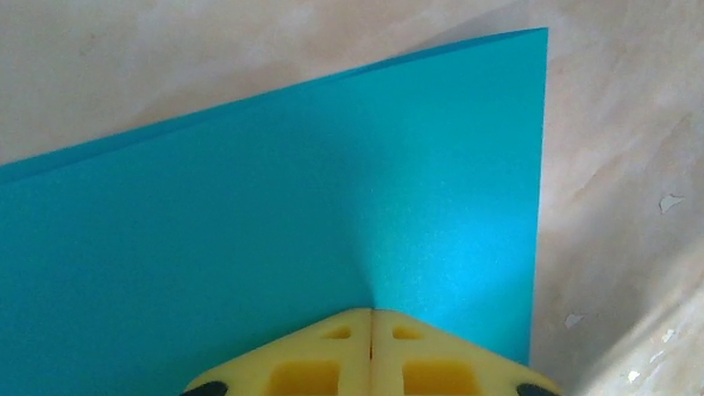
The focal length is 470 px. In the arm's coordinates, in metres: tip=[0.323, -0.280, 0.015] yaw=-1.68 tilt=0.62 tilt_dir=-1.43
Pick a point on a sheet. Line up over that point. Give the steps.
Sheet: pixel (293, 208)
Where the gripper would land: (367, 331)
Offset right in the image ≈ -0.017 m
Offset up in the image ≈ 0.032 m
Image right, in the arm's axes = (cos(yaw), sin(yaw)) = (cos(-1.68), sin(-1.68)) = (-0.109, -0.994)
Image up, in the arm's axes = (-sin(yaw), cos(yaw)) = (0.994, -0.109)
Move = offset right · image right + offset up · image up = -0.017 · (-0.109, -0.994) + 0.032 · (0.994, -0.109) = (0.034, 0.013) m
Target = tip + move = (0.323, -0.280) + (0.034, 0.013) = (0.357, -0.267) m
Length of the move = √(0.034² + 0.013²) = 0.036 m
Lined up to begin with (within 0.02 m)? 0.036 ≥ 0.02, so no
